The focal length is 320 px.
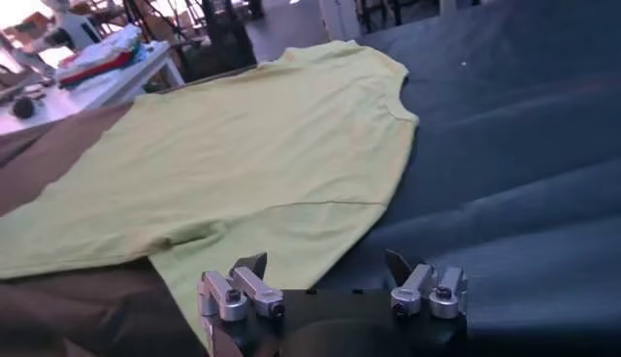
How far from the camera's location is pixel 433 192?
0.275 metres

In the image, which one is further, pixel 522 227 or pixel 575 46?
pixel 575 46

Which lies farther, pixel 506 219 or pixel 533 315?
pixel 506 219

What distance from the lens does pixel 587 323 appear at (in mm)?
180

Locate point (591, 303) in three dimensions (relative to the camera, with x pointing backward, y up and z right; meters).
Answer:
(-0.186, -0.070, 0.163)

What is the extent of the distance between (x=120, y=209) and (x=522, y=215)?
0.412 m

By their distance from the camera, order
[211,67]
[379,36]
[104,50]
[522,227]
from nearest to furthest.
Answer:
1. [522,227]
2. [379,36]
3. [104,50]
4. [211,67]

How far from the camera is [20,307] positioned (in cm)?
31.0

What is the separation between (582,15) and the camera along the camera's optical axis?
0.417 meters

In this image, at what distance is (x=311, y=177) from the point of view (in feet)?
1.078

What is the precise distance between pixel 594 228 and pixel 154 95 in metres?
0.671

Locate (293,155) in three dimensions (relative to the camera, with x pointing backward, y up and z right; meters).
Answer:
(-0.362, 0.032, -0.021)

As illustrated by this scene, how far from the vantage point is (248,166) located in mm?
371

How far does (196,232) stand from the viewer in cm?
31.2

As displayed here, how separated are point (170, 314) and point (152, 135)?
331mm

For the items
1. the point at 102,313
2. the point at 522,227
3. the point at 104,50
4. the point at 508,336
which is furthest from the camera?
the point at 104,50

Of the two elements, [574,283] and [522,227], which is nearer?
[574,283]

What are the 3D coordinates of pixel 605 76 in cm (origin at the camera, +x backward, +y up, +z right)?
(-32.1, 10.9, 29.7)

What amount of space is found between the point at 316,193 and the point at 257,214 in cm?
6.1

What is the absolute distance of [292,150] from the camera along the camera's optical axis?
37.0cm

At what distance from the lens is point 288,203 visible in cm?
31.1

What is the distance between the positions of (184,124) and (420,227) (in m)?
0.392

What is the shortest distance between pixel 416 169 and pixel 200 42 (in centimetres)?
195.5
